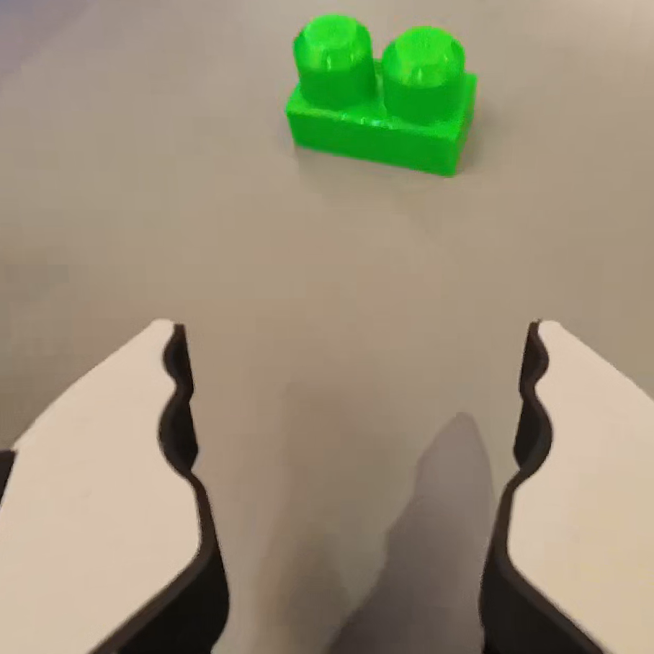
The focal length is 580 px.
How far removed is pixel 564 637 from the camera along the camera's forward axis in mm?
61

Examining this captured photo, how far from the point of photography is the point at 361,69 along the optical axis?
7.93 inches

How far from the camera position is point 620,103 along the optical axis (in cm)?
21.8

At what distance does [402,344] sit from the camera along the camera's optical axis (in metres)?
0.187

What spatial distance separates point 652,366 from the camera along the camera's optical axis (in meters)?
0.170

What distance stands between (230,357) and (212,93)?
4.85 inches

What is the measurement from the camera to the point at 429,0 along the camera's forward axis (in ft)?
0.854

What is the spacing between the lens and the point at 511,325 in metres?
0.183

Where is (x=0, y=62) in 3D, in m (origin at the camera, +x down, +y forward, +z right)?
(-0.119, 0.283, -0.146)

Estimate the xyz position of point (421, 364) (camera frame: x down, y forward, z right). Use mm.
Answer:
(13, 182, 31)

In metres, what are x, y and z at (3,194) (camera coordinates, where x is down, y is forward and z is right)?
(-0.051, 0.244, -0.126)

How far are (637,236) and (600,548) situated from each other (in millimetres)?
152

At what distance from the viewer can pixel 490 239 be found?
199 millimetres

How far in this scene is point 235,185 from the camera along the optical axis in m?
0.228
